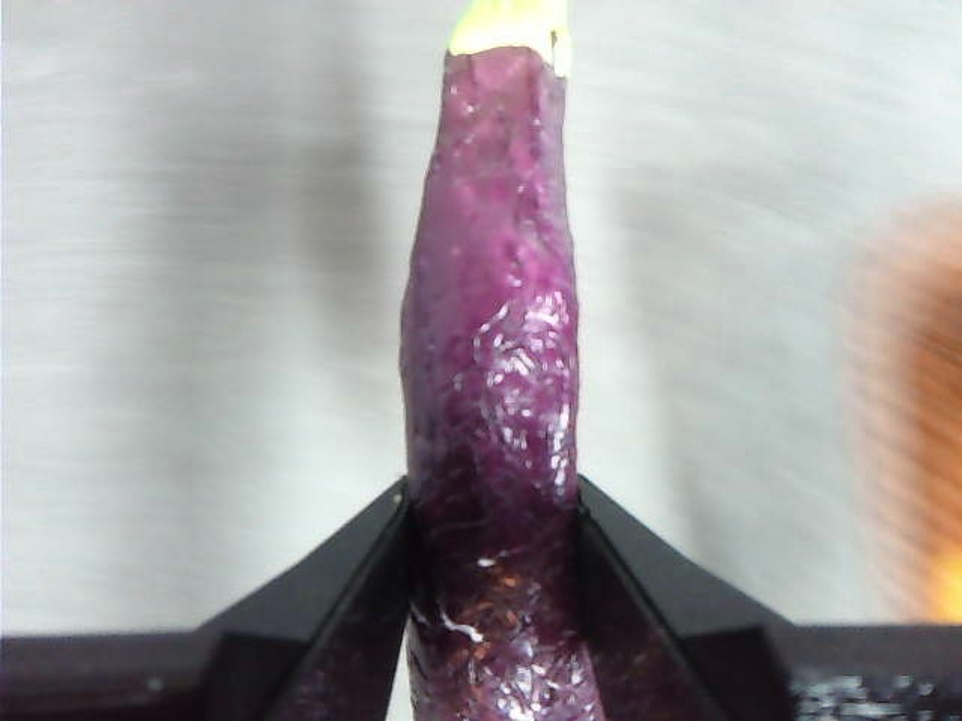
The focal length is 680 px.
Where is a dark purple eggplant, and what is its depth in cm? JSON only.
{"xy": [493, 406], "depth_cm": 10.6}
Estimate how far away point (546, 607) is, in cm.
11.1
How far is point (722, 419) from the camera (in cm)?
42.7
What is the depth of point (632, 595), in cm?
9.0
